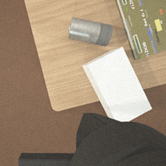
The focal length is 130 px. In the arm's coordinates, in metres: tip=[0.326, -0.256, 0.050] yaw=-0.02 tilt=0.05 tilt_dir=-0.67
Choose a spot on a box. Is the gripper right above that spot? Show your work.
Box: at (117, 86)
Spot straight below the gripper: (80, 99)
Gap right in the image: about 0.045 m
Gap up in the image: about 0.031 m
Image right, in the arm's axes = (cos(yaw), sin(yaw)) = (cos(-0.02), sin(-0.02)) = (1.000, -0.020)
Image up, in the arm's axes = (-sin(yaw), cos(yaw)) = (0.020, 1.000)
Move = gap right * image right + gap up * image up = 0.045 * (1.000, -0.020) + 0.031 * (0.020, 1.000) = (0.046, 0.030) m
New position = tip + move = (0.326, -0.256) + (0.046, 0.030) = (0.372, -0.226) m
Distance to move = sqrt(0.046^2 + 0.030^2) = 0.055 m
Lined up (within 0.02 m)? 0.055 >= 0.02, so no
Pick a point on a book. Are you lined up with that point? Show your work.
Book: at (157, 9)
Spot straight below the gripper: (80, 99)
Gap right in the image: about 0.121 m
Gap up in the image: about 0.149 m
Image right, in the arm's axes = (cos(yaw), sin(yaw)) = (cos(-0.02), sin(-0.02)) = (1.000, -0.020)
Image up, in the arm's axes = (-sin(yaw), cos(yaw)) = (0.020, 1.000)
Move = gap right * image right + gap up * image up = 0.121 * (1.000, -0.020) + 0.149 * (0.020, 1.000) = (0.124, 0.147) m
New position = tip + move = (0.326, -0.256) + (0.124, 0.147) = (0.450, -0.109) m
Distance to move = sqrt(0.124^2 + 0.147^2) = 0.192 m
Lined up (within 0.02 m)? 0.192 >= 0.02, so no
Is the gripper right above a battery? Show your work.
Battery: at (90, 31)
Spot straight below the gripper: (80, 99)
Gap right in the image: about 0.008 m
Gap up in the image: about 0.107 m
Image right, in the arm's axes = (cos(yaw), sin(yaw)) = (cos(-0.02), sin(-0.02)) = (1.000, -0.020)
Image up, in the arm's axes = (-sin(yaw), cos(yaw)) = (0.020, 1.000)
Move = gap right * image right + gap up * image up = 0.008 * (1.000, -0.020) + 0.107 * (0.020, 1.000) = (0.010, 0.107) m
New position = tip + move = (0.326, -0.256) + (0.010, 0.107) = (0.336, -0.149) m
Distance to move = sqrt(0.010^2 + 0.107^2) = 0.107 m
Lined up (within 0.02 m)? 0.107 >= 0.02, so no
